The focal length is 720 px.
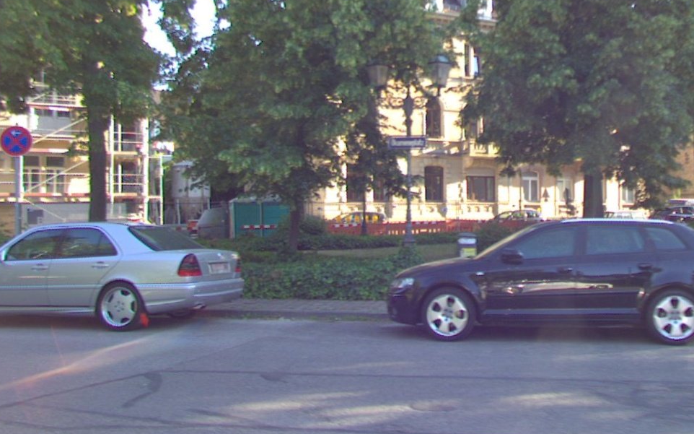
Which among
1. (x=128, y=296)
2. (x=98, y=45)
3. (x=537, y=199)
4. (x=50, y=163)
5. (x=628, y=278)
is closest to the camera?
(x=628, y=278)

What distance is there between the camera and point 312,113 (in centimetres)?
1247

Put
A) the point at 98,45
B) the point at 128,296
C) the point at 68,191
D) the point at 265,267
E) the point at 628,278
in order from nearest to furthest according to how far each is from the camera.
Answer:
1. the point at 628,278
2. the point at 128,296
3. the point at 265,267
4. the point at 98,45
5. the point at 68,191

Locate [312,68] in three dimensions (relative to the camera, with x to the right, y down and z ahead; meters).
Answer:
(-0.57, -2.49, 12.59)

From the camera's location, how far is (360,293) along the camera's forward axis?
11.8m

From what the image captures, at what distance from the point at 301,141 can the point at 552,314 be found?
20.5 ft

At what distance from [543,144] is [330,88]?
878cm

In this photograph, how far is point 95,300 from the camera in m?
9.83

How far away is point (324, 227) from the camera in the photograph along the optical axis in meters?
25.3

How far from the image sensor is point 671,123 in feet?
57.5

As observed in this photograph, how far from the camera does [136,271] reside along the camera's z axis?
969 centimetres

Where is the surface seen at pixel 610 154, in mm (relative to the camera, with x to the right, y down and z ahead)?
(6400, -1484, 16783)

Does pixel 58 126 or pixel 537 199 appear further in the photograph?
pixel 537 199

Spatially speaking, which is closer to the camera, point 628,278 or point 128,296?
point 628,278

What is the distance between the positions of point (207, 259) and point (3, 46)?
8.46 m

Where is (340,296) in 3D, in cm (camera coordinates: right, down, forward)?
(-8, 126, 1193)

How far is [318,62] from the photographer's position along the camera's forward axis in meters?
13.0

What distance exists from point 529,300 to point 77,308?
19.2 feet

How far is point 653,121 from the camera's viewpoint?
15114 millimetres

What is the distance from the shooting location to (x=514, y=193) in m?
47.0

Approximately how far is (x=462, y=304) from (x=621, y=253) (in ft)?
6.19

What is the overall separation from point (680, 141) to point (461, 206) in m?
28.2
